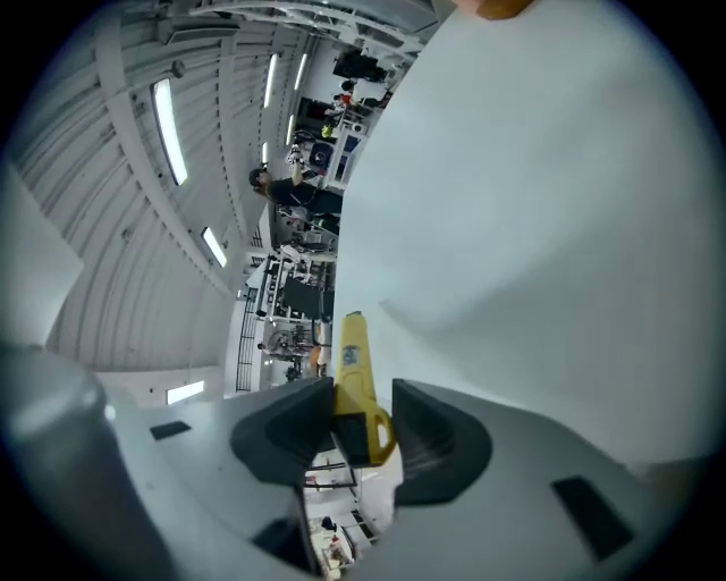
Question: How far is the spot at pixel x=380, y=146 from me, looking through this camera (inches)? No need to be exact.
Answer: 12 in

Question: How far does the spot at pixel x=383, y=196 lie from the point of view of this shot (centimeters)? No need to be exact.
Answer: 26 cm

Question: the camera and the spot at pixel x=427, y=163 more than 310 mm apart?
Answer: no

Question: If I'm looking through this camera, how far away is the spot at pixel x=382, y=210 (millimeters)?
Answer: 259 mm

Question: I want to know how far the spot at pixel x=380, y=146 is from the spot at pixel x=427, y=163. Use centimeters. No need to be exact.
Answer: 23 cm

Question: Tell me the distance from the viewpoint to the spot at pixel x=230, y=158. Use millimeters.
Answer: 2451 mm

